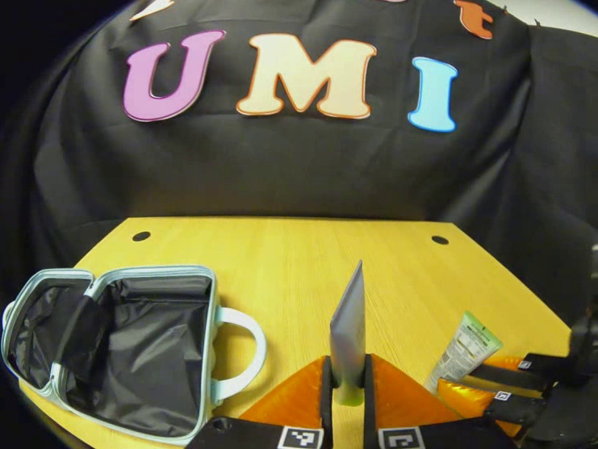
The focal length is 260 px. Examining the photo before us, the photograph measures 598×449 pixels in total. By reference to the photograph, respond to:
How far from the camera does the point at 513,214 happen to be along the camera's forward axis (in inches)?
27.08

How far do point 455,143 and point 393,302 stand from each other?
1.962 feet

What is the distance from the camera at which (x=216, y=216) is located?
74.2cm

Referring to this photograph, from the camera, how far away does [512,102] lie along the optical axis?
586 millimetres

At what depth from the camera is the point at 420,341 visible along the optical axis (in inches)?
12.73

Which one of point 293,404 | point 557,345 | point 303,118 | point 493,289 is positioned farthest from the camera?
point 303,118

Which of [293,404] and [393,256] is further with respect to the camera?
[393,256]

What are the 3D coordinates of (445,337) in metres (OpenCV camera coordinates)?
(0.229, 0.203, 0.325)

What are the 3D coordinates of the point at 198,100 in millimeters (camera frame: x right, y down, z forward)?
(-275, -364, 565)

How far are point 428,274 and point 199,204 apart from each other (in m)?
0.636

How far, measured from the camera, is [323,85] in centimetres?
57.4

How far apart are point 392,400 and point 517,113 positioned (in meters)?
1.027

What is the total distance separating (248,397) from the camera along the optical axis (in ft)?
0.795

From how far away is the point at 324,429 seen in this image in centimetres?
5.9

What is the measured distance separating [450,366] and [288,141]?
0.634 metres

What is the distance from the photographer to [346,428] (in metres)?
0.195

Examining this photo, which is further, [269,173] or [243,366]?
[269,173]

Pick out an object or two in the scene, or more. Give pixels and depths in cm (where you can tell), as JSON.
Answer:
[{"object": "counter", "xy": [290, 256], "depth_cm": 56.1}, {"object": "pale blue suitcase", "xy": [119, 346]}]
